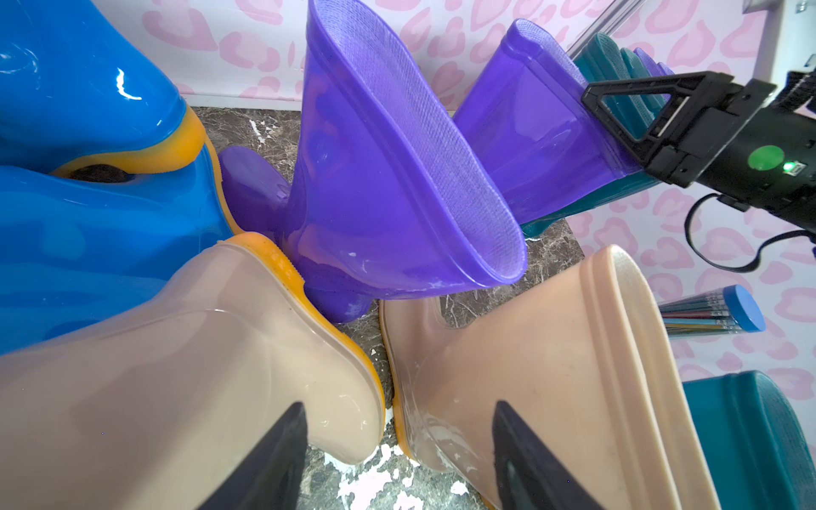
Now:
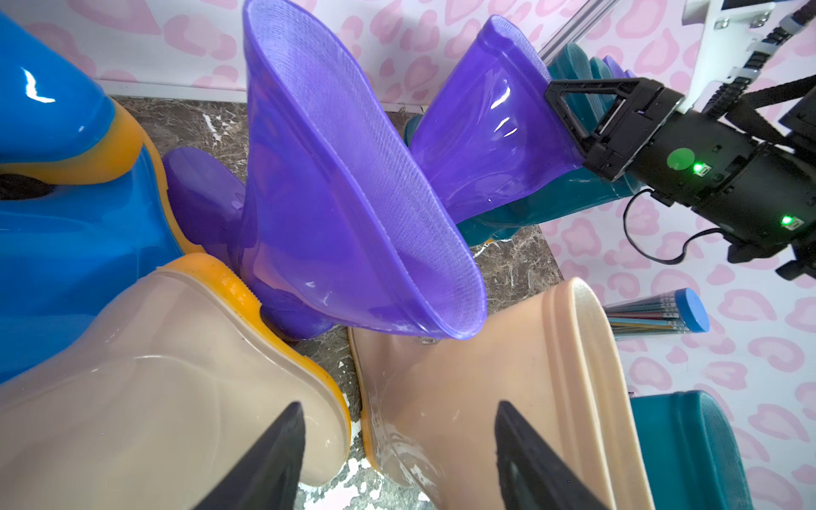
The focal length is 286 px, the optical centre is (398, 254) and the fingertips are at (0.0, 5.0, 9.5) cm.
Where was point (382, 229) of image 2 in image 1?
[428, 182]
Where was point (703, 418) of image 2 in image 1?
[761, 401]
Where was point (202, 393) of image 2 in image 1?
[256, 350]
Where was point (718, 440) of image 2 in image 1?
[780, 425]
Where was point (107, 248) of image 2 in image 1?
[173, 227]
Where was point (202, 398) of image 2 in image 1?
[257, 355]
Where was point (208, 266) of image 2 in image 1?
[260, 243]
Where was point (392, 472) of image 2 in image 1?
[427, 458]
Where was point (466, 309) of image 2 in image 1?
[506, 263]
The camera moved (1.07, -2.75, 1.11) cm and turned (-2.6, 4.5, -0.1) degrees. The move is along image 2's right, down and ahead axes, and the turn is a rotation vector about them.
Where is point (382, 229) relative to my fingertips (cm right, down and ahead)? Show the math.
Match in image 1: (428, 182)
Lens distortion: small
With the camera's turn undone = (428, 182) rotated by (2.6, -4.5, 0.1) degrees = (406, 168)
Disparity in y = 168 - 229 = -61 px
Pixels from centre = 168 - 254 = -86 px
Depth = (focal length * move down - pixels from centre * move ahead) / disparity = (286 * (-2.75) - (-86) * 1.11) / (-61) = (-786.5 - (-95.46)) / (-61) = -691.04 / (-61) = 11.3 cm
Right of the camera = (x - centre x) * depth / focal length = (382 - 398) * 11.3 / 286 = -0.6 cm
Down from the camera = (y - centre y) * depth / focal length = (229 - 254) * 11.3 / 286 = -1.0 cm
Offset = (right, down, depth) - fingertips = (-0.6, -1.0, 11.3) - (0.0, 5.0, 9.5) = (-0.6, -6.0, 1.8) cm
Between the fingers? no
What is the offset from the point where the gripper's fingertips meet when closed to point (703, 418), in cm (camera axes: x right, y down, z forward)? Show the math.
Match in image 1: (761, 401)
Lens distortion: small
With the camera's turn undone = (761, 401) rotated by (2.6, -4.5, 0.1) degrees = (701, 374)
Disparity in y = 374 - 418 = -44 px
Pixels from centre = 374 - 254 = 120 px
Depth = (focal length * move down - pixels from centre * move ahead) / disparity = (286 * (-2.75) - 120 * 1.11) / (-44) = (-786.5 - 133.2) / (-44) = -919.7 / (-44) = 20.9 cm
Right of the camera ~ 22.4 cm
Down from the camera ~ 11.3 cm
Offset = (right, down, depth) - fingertips = (22.4, 11.3, 20.9) - (0.0, 5.0, 9.5) = (22.4, 6.3, 11.4) cm
Between the fingers? no
